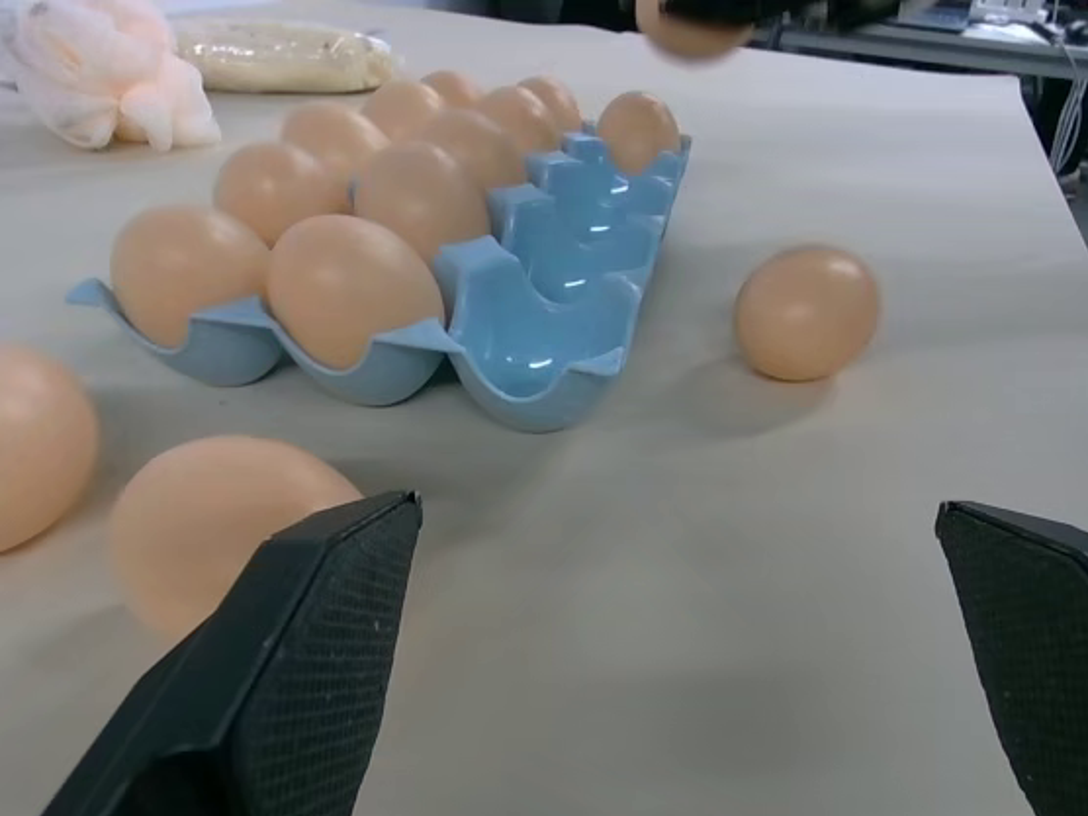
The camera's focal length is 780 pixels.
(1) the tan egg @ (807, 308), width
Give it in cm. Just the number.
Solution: 4.1
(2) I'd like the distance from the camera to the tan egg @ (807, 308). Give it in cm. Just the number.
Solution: 21.3
